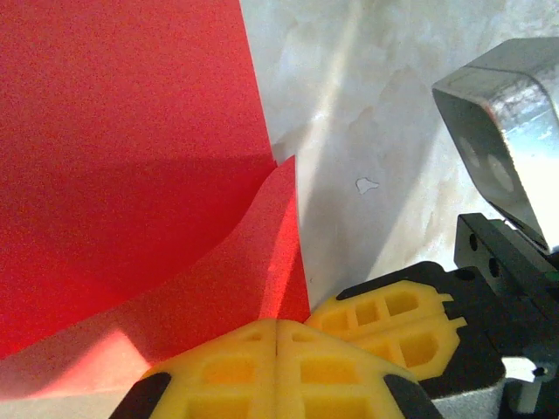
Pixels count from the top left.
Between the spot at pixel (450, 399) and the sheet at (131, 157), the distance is 9 cm.
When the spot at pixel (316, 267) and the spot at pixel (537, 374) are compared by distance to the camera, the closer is the spot at pixel (537, 374).
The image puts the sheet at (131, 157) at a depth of 7 cm.
